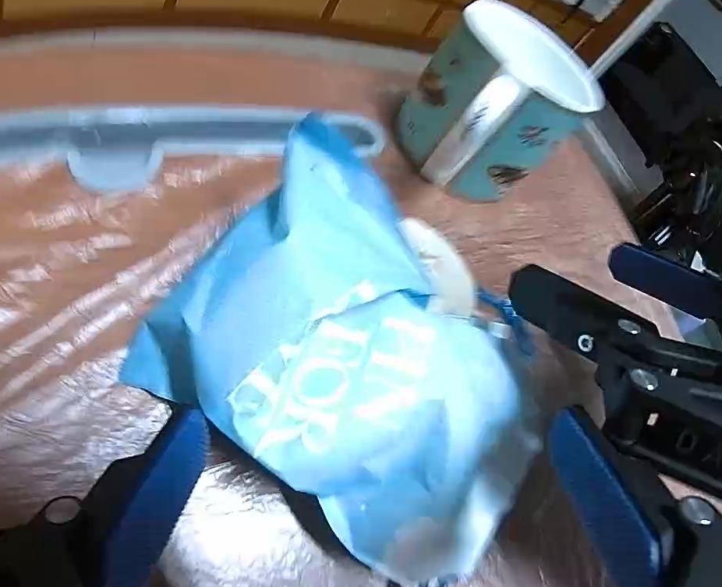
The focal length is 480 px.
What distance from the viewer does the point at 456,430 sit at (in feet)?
0.40

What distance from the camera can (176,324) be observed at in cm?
12.3

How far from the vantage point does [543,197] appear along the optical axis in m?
0.29

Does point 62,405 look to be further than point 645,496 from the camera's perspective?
Yes

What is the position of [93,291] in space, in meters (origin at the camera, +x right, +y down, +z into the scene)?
(-0.092, -0.001, 0.147)

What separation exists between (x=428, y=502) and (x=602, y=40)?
2657 mm

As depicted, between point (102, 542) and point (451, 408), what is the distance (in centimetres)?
9.0

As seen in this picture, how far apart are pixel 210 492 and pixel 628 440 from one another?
119mm

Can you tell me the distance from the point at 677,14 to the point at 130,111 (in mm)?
3959

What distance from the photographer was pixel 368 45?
5.701 feet

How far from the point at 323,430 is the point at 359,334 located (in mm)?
25

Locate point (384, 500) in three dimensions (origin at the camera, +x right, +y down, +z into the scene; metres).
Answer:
(0.006, 0.056, 0.122)

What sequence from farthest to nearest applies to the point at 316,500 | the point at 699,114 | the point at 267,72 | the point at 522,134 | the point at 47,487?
the point at 699,114 → the point at 267,72 → the point at 522,134 → the point at 316,500 → the point at 47,487

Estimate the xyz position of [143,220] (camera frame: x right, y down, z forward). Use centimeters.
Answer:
(-8.2, -2.8, 16.7)

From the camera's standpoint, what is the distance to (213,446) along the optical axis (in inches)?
5.59

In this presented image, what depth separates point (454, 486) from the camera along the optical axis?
12.1 centimetres

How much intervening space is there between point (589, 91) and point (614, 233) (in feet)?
0.46

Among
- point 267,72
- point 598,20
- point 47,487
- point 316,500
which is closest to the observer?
point 47,487

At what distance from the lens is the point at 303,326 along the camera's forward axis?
10.9 centimetres

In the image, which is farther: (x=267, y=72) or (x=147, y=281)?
(x=267, y=72)

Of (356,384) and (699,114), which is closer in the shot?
(356,384)

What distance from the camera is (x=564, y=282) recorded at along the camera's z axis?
0.14 metres

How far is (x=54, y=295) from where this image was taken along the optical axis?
14.0 cm
